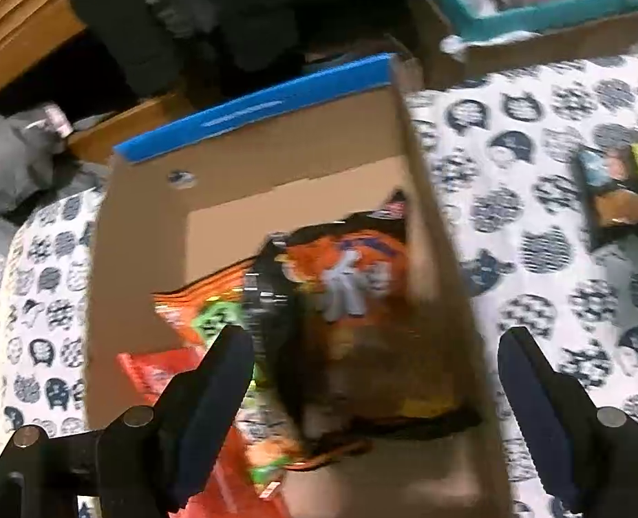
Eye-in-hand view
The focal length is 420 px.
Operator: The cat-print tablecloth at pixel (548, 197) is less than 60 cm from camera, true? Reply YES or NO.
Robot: YES.
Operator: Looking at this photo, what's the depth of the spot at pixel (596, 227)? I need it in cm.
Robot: 25
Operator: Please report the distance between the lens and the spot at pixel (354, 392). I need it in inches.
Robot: 9
